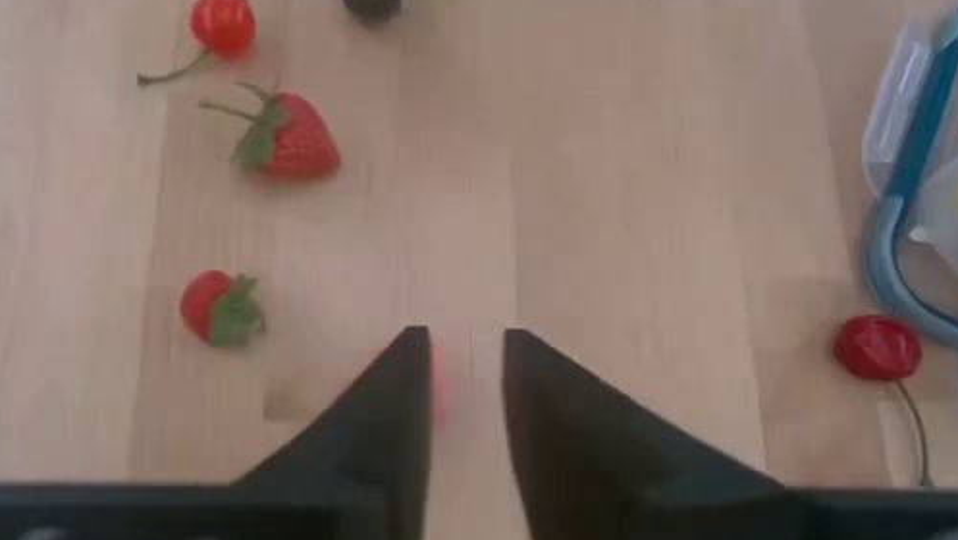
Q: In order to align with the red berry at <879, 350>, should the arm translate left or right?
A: Right.
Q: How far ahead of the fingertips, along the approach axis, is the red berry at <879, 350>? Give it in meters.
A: 0.110 m.
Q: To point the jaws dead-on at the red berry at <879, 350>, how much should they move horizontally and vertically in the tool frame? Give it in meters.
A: Right: 0.166 m and down: 0.058 m.
